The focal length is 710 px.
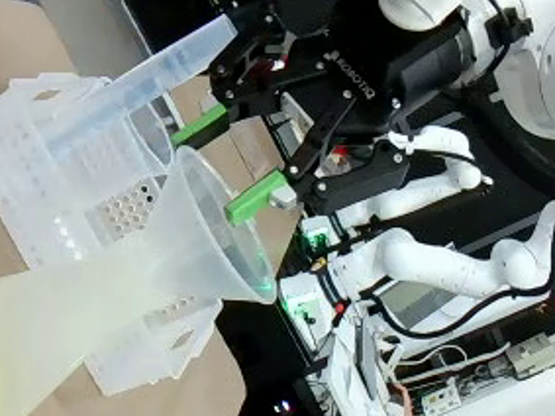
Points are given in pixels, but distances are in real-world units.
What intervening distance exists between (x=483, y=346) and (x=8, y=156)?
4.715 m

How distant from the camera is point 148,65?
57.2 centimetres

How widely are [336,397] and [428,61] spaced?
62.37 inches

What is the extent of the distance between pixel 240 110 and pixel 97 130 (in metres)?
0.211

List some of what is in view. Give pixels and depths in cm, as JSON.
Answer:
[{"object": "flask", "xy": [53, 340], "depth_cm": 39.2}]

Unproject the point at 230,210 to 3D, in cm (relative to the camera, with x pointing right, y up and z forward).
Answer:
(-2.6, -0.1, 40.0)

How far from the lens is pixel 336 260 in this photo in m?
1.949

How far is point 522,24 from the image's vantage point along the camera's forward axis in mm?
419

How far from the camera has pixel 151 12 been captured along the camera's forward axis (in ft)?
14.875

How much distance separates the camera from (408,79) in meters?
0.405

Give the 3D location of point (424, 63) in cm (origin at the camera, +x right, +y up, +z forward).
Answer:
(8.5, 8.5, 40.5)

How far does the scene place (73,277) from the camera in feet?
1.282

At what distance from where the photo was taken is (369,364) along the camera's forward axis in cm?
237.8

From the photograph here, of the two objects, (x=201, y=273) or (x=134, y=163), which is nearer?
(x=201, y=273)

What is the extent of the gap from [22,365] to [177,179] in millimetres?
143

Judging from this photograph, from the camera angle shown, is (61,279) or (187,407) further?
(187,407)

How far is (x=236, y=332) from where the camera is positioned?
1899mm

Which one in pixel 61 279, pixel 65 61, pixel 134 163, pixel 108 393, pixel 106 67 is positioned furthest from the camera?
pixel 106 67
